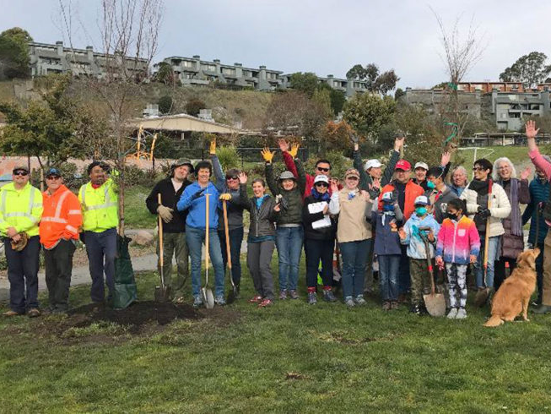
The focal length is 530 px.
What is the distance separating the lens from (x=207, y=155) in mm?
29706

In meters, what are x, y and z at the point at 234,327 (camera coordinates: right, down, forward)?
(-0.48, 1.41, 6.20)

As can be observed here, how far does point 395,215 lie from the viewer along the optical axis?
6.80 meters

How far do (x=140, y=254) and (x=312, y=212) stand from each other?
6617 millimetres

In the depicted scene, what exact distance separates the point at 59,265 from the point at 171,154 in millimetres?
25446

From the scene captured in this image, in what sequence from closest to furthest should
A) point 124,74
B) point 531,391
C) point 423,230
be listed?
point 531,391 → point 423,230 → point 124,74

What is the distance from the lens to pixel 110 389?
172 inches

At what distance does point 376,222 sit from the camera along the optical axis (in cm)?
698

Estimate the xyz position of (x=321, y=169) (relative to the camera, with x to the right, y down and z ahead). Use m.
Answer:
(0.64, -0.53, 7.43)

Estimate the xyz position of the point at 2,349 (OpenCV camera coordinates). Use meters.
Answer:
(-2.90, 1.51, 5.62)

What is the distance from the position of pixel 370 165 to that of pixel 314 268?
1.65 m

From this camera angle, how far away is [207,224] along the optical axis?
7044 mm

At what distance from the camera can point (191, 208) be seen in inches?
278

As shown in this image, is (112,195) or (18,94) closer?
(112,195)

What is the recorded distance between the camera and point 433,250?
6663mm

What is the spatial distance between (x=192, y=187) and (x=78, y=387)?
3.17 meters

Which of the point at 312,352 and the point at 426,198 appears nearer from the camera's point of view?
the point at 312,352

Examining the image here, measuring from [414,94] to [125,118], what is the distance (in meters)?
71.9

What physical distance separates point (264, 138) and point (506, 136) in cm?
3189

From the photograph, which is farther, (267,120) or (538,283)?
(267,120)

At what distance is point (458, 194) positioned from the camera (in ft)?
23.7

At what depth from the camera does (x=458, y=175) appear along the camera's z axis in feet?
23.5

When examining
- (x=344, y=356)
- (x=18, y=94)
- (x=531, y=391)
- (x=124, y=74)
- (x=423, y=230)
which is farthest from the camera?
(x=18, y=94)
